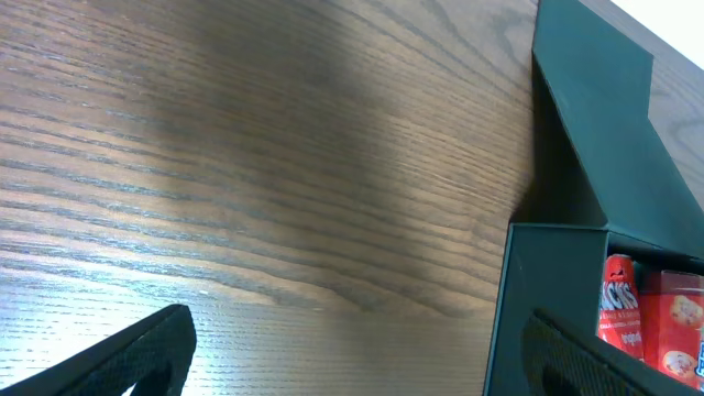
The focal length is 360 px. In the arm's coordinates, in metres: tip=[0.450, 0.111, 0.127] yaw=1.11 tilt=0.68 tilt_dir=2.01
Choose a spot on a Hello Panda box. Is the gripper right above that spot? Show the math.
Hello Panda box: pixel (673, 289)
Where the gripper would land: (253, 264)
Error right in the image ~ 0.326 m
Error up in the image ~ -0.028 m
Image right, in the arm's axes = (cos(yaw), sin(yaw)) = (cos(1.11), sin(1.11)) = (0.445, 0.896)
Image up, in the arm's axes = (-sin(yaw), cos(yaw)) = (-0.896, 0.445)
Move = error right * image right + error up * image up = 0.326 * (0.445, 0.896) + (-0.028) * (-0.896, 0.445) = (0.170, 0.280) m
Target = tip + move = (0.450, 0.111) + (0.170, 0.280) = (0.620, 0.391) m
Distance to move = sqrt(0.170**2 + 0.280**2) = 0.328 m
Lined up (within 0.02 m)? 0.328 >= 0.02, so no
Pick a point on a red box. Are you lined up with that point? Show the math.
Red box: pixel (619, 311)
Where the gripper would land: (253, 264)
Error right in the image ~ 0.288 m
Error up in the image ~ -0.047 m
Image right, in the arm's axes = (cos(yaw), sin(yaw)) = (cos(1.11), sin(1.11)) = (0.445, 0.896)
Image up, in the arm's axes = (-sin(yaw), cos(yaw)) = (-0.896, 0.445)
Move = error right * image right + error up * image up = 0.288 * (0.445, 0.896) + (-0.047) * (-0.896, 0.445) = (0.170, 0.237) m
Target = tip + move = (0.450, 0.111) + (0.170, 0.237) = (0.620, 0.348) m
Distance to move = sqrt(0.170**2 + 0.237**2) = 0.292 m
Lined up (within 0.02 m)? 0.292 >= 0.02, so no
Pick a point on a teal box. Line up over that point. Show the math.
Teal box: pixel (609, 204)
Where the gripper would land: (253, 264)
Error right in the image ~ 0.230 m
Error up in the image ~ 0.040 m
Image right, in the arm's axes = (cos(yaw), sin(yaw)) = (cos(1.11), sin(1.11)) = (0.445, 0.896)
Image up, in the arm's axes = (-sin(yaw), cos(yaw)) = (-0.896, 0.445)
Move = error right * image right + error up * image up = 0.230 * (0.445, 0.896) + 0.040 * (-0.896, 0.445) = (0.067, 0.224) m
Target = tip + move = (0.450, 0.111) + (0.067, 0.224) = (0.517, 0.335) m
Distance to move = sqrt(0.067**2 + 0.224**2) = 0.234 m
Lined up before the move (within 0.02 m)? 0.234 >= 0.02, so no
